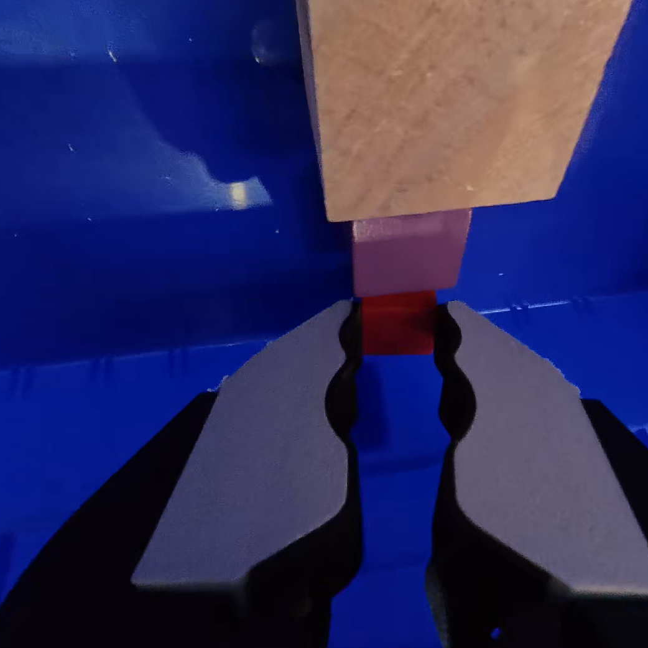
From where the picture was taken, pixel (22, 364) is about 17.2 centimetres away.
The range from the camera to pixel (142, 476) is 8.0 centimetres.
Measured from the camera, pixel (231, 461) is 8.1 centimetres away.
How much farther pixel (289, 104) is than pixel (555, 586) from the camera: 5.0 centimetres.
